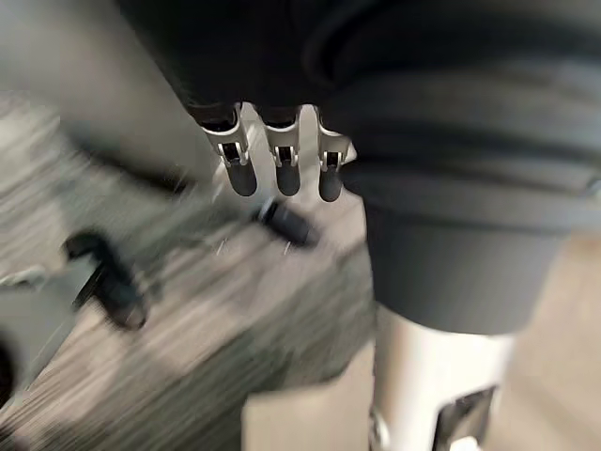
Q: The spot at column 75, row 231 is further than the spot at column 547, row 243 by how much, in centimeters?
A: 47.6
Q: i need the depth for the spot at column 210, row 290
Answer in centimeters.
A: 60.3
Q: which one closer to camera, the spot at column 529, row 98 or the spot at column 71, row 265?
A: spot at column 529, row 98
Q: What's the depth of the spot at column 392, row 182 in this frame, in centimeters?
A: 6.4
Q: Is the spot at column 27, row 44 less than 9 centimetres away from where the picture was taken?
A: no
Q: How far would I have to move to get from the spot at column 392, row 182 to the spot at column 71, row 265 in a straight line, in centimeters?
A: 58.6
